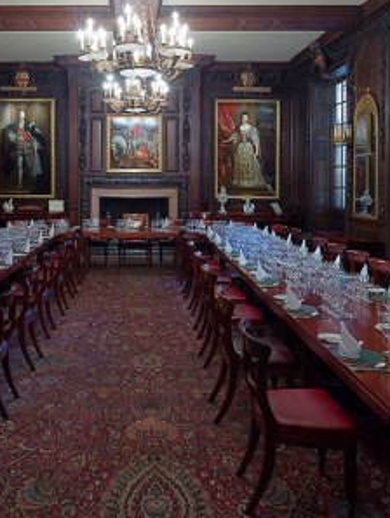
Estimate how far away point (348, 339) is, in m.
2.61
